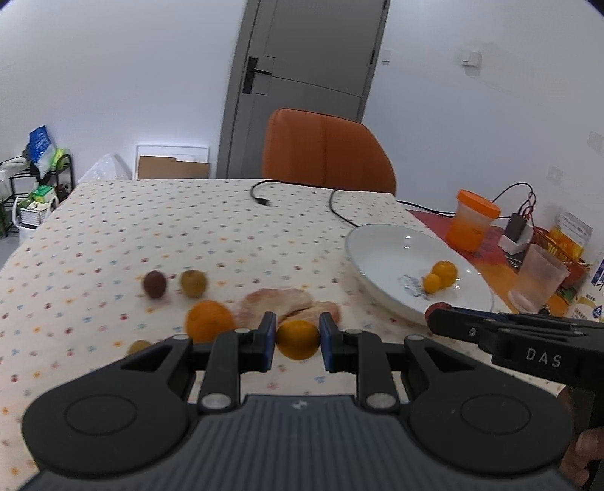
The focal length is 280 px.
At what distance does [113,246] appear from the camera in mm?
287

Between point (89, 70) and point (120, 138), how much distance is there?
1.695 feet

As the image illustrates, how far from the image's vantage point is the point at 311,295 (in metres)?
0.276

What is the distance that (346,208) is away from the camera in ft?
1.761

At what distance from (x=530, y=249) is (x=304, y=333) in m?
0.430

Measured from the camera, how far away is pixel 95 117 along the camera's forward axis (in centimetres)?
123.8

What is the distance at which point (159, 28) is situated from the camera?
1.095m

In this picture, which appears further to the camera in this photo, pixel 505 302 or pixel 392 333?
pixel 505 302

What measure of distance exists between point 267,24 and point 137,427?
1.818 m

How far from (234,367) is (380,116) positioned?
5.818ft

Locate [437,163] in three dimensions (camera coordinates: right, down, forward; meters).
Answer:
(0.626, -0.383, 1.160)

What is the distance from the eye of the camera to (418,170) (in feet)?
4.215

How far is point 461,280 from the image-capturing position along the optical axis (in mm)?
351

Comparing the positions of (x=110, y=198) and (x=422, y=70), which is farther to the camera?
(x=422, y=70)

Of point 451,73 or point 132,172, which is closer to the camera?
point 451,73

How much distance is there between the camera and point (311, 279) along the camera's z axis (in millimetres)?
317

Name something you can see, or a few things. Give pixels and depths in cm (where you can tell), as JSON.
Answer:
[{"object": "orange chair", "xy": [325, 150], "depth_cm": 76.9}, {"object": "orange-lidded cup", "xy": [472, 220], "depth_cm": 48.8}, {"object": "clear tumbler", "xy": [538, 278]}, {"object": "black cable", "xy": [262, 201]}, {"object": "brown fruit", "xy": [154, 283], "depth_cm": 23.2}, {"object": "small orange fruit", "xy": [298, 339], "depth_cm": 12.9}]

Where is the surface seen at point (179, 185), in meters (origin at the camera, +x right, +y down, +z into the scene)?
(-0.226, -0.112, 0.479)
